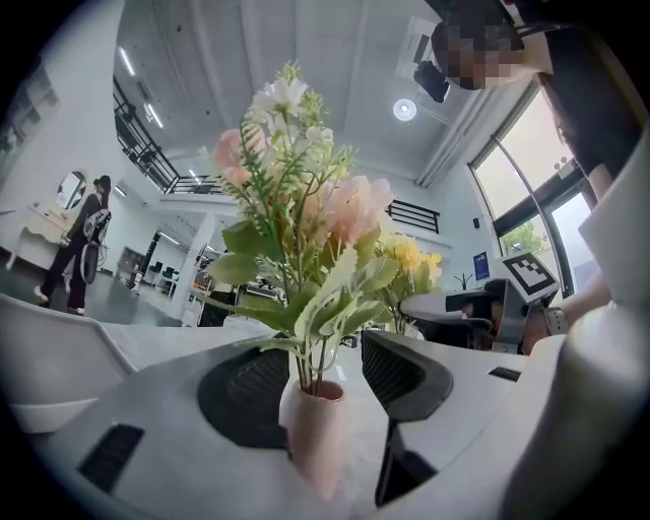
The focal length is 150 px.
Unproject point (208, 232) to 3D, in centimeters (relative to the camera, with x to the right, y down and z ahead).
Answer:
(-226.3, -46.9, 254.1)

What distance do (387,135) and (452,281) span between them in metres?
3.99

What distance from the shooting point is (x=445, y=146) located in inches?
94.08

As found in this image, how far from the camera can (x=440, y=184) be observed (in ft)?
10.38

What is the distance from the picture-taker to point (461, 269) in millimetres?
2235

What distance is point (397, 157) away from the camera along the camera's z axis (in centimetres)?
368.3

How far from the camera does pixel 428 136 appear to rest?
2957mm

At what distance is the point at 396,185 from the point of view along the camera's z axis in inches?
138.40

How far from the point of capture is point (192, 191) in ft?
10.08

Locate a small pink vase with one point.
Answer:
(315, 432)

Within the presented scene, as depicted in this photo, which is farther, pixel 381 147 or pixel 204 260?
pixel 381 147

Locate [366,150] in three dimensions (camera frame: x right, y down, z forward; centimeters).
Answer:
(112.5, -293.0, 370.0)

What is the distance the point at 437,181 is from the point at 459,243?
199.7cm

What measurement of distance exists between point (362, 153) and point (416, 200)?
192.1cm

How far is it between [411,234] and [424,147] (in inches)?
114.54

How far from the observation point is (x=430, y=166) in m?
2.99
